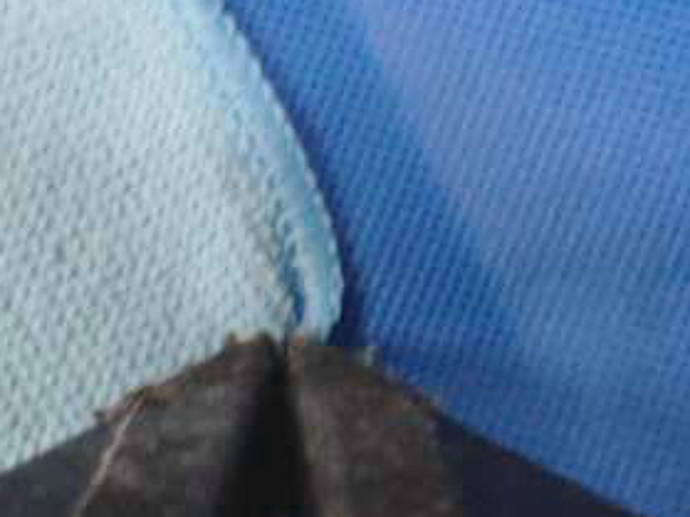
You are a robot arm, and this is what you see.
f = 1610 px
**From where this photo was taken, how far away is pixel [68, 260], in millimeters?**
Around 156 millimeters.

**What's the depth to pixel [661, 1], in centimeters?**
Around 15.6 centimeters.

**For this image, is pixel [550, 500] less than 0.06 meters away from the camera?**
No.

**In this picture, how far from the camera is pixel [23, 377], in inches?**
Around 6.4 inches.

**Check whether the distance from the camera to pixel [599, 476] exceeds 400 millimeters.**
No.

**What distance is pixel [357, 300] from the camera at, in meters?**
Around 0.156 meters.

